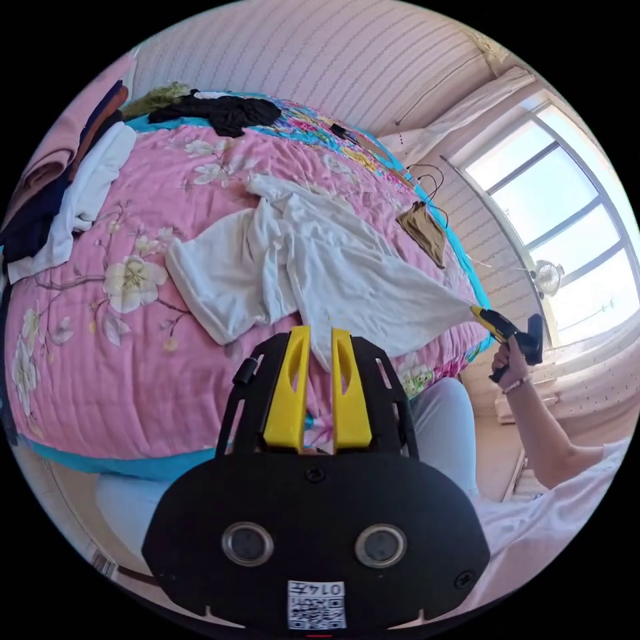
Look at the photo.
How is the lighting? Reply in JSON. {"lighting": "bright daylight", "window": "very bright"}
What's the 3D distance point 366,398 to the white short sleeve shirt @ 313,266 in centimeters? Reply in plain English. 23.8 centimetres
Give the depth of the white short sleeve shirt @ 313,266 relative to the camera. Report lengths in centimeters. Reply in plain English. The camera is 27.7 centimetres from the white short sleeve shirt @ 313,266.
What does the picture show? A person is using hand-held grippers to handle a white garment on a bed with a pink floral cover, with other clothes lying around it.
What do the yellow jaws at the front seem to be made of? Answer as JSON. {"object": "yellow jaws", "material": "plastic"}
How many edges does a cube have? A cube has 12 edges.
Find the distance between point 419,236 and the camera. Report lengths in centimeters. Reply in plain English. 54.6 centimetres from the camera.
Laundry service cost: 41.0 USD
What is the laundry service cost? The laundry service costs 41.0 USD.
